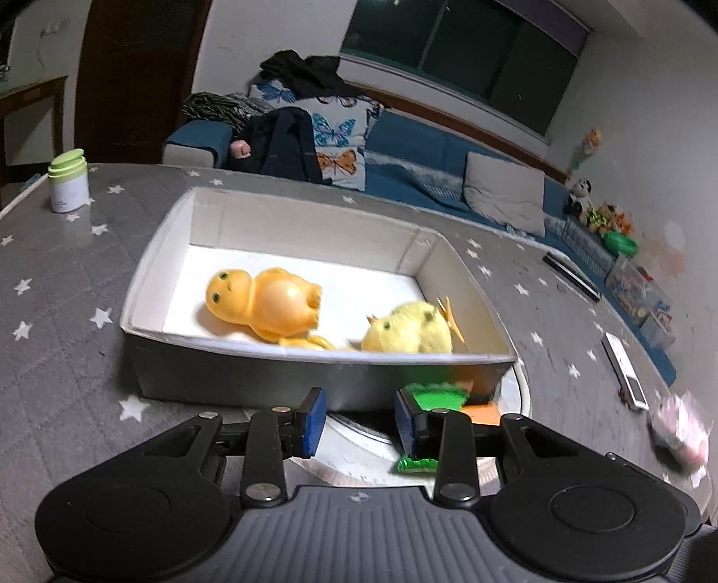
1. What distance separates the point at x=558, y=240 from the camera?
(A) 2.00 metres
(B) 1.09 metres
(A) 2.00 metres
2. What distance separates the point at x=553, y=349 from the camera?
(A) 0.40 metres
(B) 0.82 metres
(A) 0.40 metres
3. What distance separates the point at x=109, y=332 from the camera?
(A) 0.82 metres
(B) 0.34 metres
(C) 0.53 metres
(D) 0.22 metres
(D) 0.22 metres
4. What distance separates the point at x=512, y=127 from the camera?
(A) 3.98 metres
(B) 1.27 metres
(C) 2.24 metres
(C) 2.24 metres
5. What distance separates the point at x=283, y=42 from the camera?
(A) 2.18 metres
(B) 0.79 metres
(C) 1.32 metres
(C) 1.32 metres
6. What distance separates the point at x=590, y=154 from the camera?
(A) 1.93 metres
(B) 0.93 metres
(C) 4.01 metres
(A) 1.93 metres
7. Need depth of the point at x=192, y=405 from the camera.
(A) 0.10 metres
(B) 0.42 metres
(C) 0.21 metres
(D) 0.05 metres
(C) 0.21 metres
8. Measure the straight-line distance from the point at x=553, y=349 to the point at x=283, y=42.
(A) 0.46 metres
(B) 0.94 metres
(C) 1.91 metres
(C) 1.91 metres
